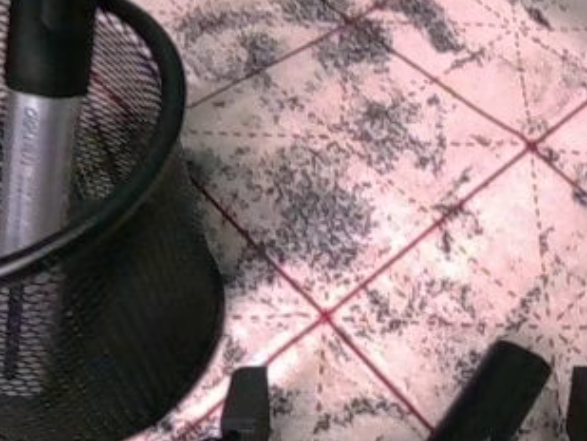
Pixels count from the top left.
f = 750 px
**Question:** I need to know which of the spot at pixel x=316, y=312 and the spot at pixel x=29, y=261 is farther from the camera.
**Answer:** The spot at pixel x=316, y=312.

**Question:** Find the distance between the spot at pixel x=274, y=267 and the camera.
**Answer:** 0.247 m.

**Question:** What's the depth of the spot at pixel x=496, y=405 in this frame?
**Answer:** 0.199 m.

